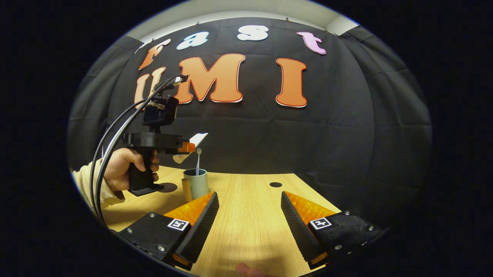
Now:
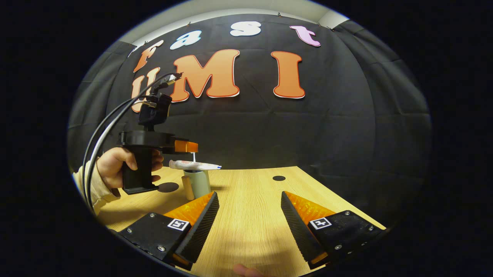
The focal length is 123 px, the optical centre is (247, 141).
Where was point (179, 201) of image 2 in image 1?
[178, 202]
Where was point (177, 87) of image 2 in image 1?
[181, 89]
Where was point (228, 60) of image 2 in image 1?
[234, 65]
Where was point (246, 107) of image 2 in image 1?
[248, 114]
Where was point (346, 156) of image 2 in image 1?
[343, 165]
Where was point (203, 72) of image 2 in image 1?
[208, 75]
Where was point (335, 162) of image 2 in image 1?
[332, 171]
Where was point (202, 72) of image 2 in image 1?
[207, 76]
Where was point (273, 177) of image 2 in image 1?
[270, 184]
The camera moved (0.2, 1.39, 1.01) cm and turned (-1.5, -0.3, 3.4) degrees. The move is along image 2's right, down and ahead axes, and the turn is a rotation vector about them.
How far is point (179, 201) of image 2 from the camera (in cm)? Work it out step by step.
Match in image 1: (178, 202)
Lens distortion: too large to triangulate
Depth by eye ≈ 28.5 cm
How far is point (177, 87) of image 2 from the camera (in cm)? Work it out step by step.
Match in image 1: (181, 89)
Lens distortion: too large to triangulate
Depth by eye ≈ 47.1 cm
